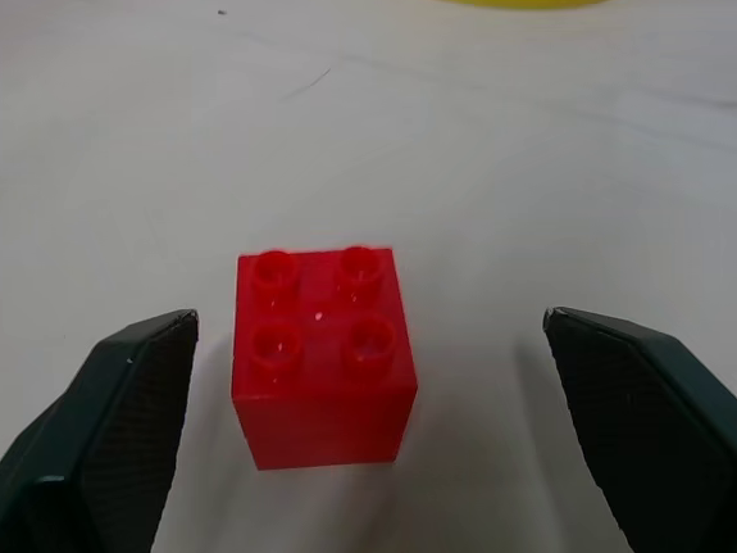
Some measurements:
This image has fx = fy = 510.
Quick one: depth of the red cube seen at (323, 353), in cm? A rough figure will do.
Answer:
roughly 8 centimeters
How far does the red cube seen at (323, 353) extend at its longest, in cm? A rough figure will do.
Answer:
roughly 4 centimeters
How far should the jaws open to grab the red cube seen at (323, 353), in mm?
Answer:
roughly 30 millimeters
